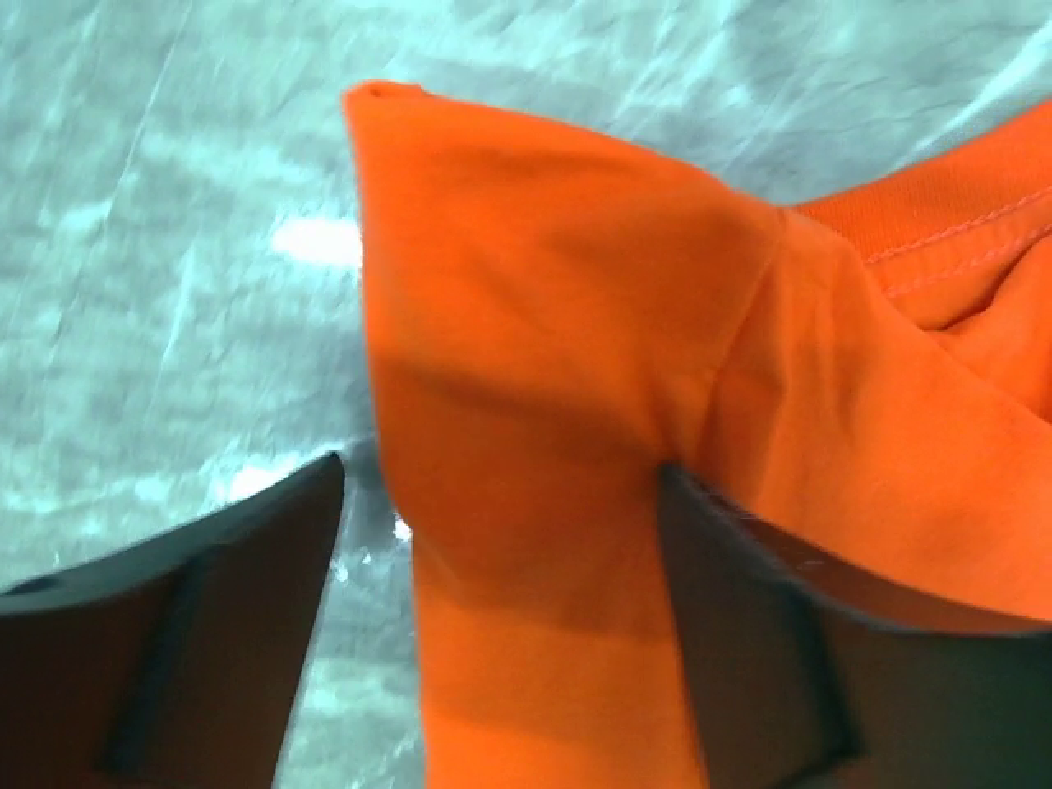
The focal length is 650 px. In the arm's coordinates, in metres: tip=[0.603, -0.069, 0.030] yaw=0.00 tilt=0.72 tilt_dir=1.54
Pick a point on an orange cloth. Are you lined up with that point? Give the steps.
Orange cloth: at (589, 313)
Spot straight below the gripper: (498, 470)
Error right in the image ≈ 0.021 m
Error up in the image ≈ 0.037 m
Image right, in the arm's axes = (cos(yaw), sin(yaw)) = (cos(0.00), sin(0.00)) = (1.000, 0.000)
Image up, in the arm's axes = (-sin(yaw), cos(yaw)) = (0.000, 1.000)
Move = error right * image right + error up * image up = 0.021 * (1.000, 0.000) + 0.037 * (0.000, 1.000) = (0.021, 0.037) m
New position = tip + move = (0.603, -0.069) + (0.021, 0.037) = (0.624, -0.032) m
Length of the move = sqrt(0.021^2 + 0.037^2) = 0.043 m
Lined up (within 0.02 m)? 0.043 >= 0.02, so no
